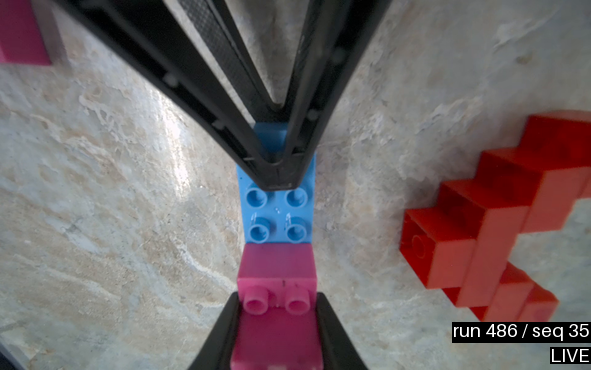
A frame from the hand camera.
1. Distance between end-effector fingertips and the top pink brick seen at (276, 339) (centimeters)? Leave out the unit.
1.9
